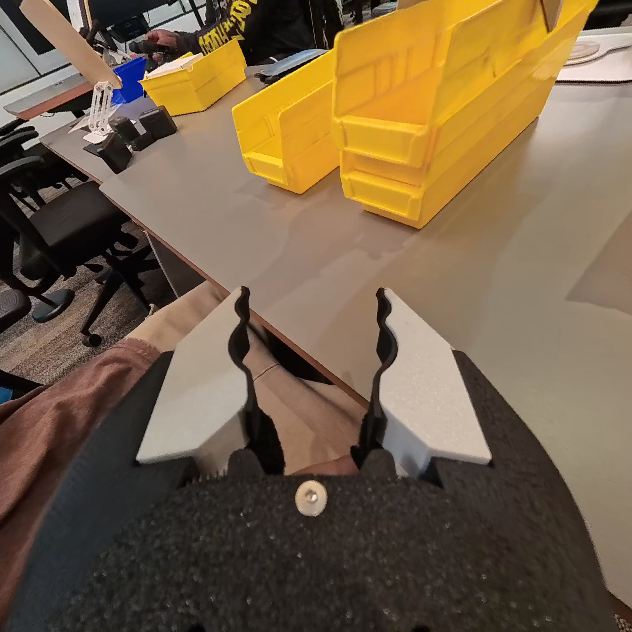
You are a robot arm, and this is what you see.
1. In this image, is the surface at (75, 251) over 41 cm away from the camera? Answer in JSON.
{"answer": true}
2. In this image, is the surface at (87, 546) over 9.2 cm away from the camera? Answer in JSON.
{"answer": false}
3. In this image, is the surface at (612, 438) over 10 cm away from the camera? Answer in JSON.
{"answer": true}
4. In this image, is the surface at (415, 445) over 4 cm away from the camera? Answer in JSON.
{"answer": true}
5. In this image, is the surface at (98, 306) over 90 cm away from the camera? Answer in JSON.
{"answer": true}
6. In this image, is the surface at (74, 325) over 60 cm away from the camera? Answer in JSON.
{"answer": true}
